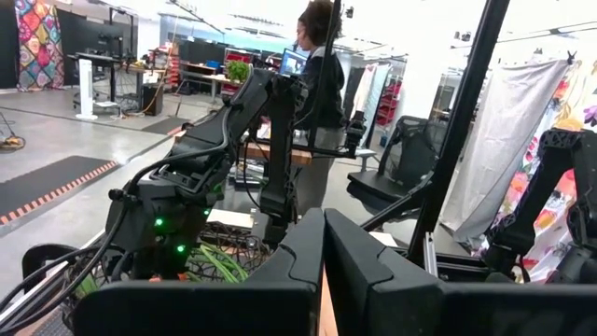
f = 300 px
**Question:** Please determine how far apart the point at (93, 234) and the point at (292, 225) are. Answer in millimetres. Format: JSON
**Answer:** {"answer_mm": 1979}

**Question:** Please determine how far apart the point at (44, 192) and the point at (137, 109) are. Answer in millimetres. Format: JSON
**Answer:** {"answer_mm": 3275}

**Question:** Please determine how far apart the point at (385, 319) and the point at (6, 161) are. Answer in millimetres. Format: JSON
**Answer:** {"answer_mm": 3999}

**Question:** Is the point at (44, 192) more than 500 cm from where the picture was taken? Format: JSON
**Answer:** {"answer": false}

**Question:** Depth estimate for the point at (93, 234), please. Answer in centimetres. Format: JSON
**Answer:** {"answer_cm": 208.5}

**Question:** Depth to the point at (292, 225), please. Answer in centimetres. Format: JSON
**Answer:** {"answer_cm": 74.5}

